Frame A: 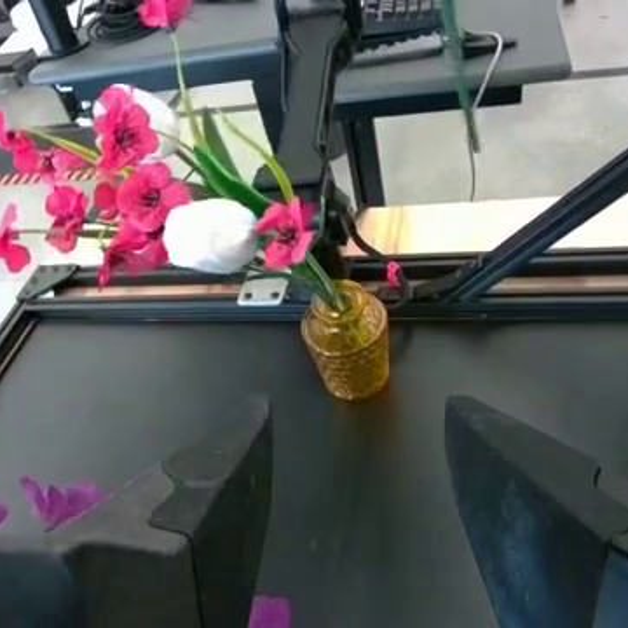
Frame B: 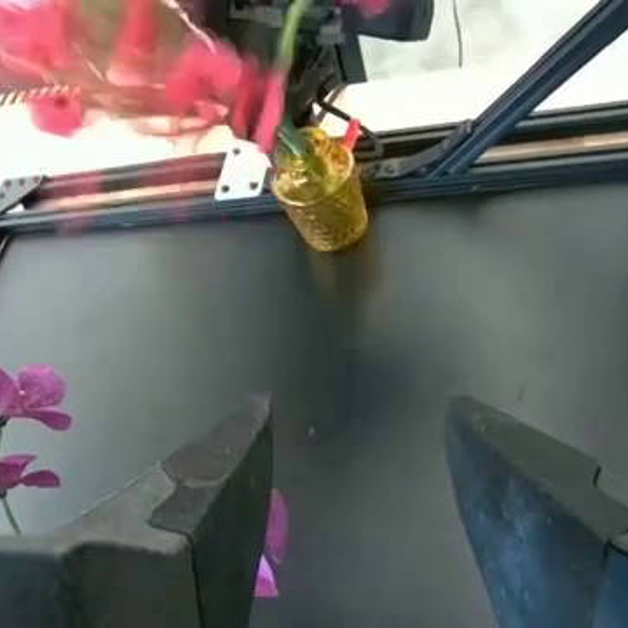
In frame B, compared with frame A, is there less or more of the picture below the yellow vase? more
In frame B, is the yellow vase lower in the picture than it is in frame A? no
